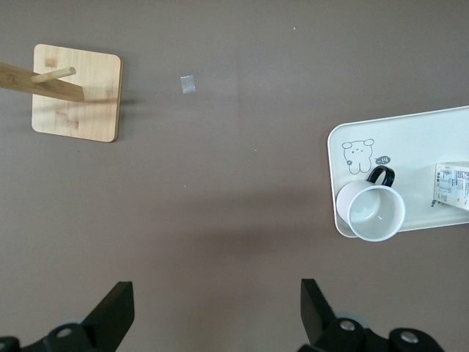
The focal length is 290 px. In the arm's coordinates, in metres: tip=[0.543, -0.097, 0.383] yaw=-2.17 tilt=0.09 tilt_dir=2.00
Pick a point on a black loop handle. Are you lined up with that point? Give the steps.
Black loop handle: at (378, 170)
Spot straight below the gripper: (240, 178)
Error right in the picture: about 0.250 m
Error up in the picture: about 0.013 m
Picture right, in the arm's axes = (cos(yaw), sin(yaw)) = (cos(-2.17), sin(-2.17)) = (-0.564, -0.826)
Picture up, in the arm's axes = (-sin(yaw), cos(yaw)) = (0.826, -0.564)
Move = error right * picture right + error up * picture up = 0.250 * (-0.564, -0.826) + 0.013 * (0.826, -0.564) = (-0.130, -0.214) m
New position = tip + move = (0.543, -0.097) + (-0.130, -0.214) = (0.413, -0.311) m
Length of the move = sqrt((-0.130)^2 + (-0.214)^2) = 0.250 m
Lined up (within 0.02 m)? 0.250 >= 0.02, so no
